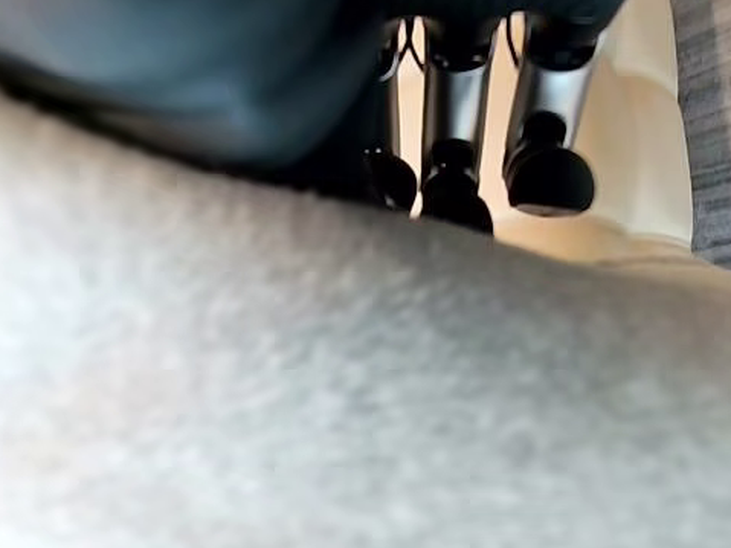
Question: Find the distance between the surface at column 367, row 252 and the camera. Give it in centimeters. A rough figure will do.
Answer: 6 cm

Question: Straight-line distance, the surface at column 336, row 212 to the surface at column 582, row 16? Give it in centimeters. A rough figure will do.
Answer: 5 cm

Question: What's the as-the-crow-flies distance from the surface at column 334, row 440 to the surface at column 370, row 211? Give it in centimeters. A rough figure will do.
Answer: 3 cm

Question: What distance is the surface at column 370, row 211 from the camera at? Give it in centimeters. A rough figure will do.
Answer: 7 cm

